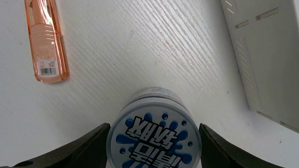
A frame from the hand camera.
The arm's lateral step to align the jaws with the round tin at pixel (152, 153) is 1 mm to the left.
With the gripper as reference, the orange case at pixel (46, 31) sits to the left.
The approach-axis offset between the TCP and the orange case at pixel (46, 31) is 72 mm.
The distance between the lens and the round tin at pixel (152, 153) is 134 mm.
